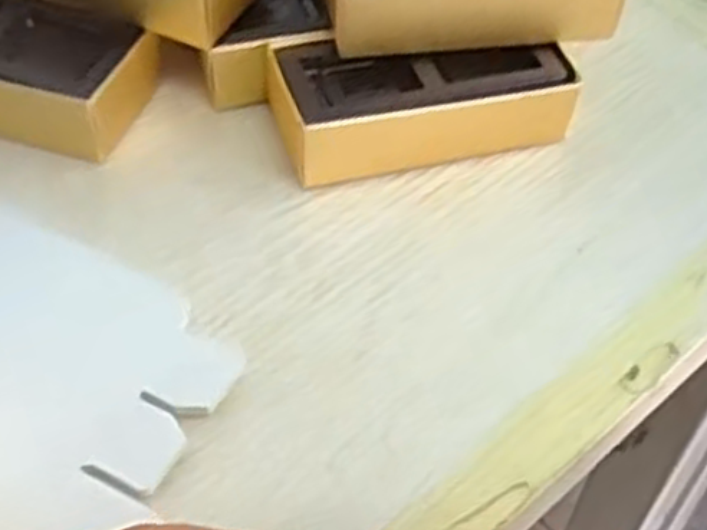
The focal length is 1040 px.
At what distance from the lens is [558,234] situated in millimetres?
398

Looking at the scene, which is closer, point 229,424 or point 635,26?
point 229,424

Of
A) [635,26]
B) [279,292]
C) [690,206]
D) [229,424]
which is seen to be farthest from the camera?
[635,26]

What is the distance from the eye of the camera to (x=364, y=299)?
14.67 inches

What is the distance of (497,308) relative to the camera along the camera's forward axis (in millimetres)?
374

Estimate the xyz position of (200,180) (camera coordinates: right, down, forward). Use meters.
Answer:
(-0.059, -0.033, 0.406)

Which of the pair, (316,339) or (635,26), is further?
(635,26)

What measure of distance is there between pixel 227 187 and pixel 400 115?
0.07 meters

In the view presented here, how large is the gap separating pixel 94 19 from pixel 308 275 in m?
0.14

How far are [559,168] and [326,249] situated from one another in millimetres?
104

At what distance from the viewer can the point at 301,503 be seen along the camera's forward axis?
12.42 inches

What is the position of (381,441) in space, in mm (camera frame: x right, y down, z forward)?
(9, 57, 335)

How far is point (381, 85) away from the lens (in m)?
0.41

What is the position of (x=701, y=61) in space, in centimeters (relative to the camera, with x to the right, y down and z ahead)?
(15.9, -9.3, 46.9)

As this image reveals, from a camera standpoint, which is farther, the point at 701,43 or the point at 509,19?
the point at 701,43

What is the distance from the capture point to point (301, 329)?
0.36 metres

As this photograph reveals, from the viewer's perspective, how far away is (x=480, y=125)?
41.8 cm

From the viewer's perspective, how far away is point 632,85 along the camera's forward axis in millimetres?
450

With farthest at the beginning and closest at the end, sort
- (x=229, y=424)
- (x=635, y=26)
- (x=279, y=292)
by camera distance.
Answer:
(x=635, y=26) → (x=279, y=292) → (x=229, y=424)

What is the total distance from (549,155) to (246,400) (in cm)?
16.8

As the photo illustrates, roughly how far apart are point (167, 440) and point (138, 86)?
16.7cm

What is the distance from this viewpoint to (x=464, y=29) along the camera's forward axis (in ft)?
1.34

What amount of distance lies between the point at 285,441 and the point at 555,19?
20.2 centimetres
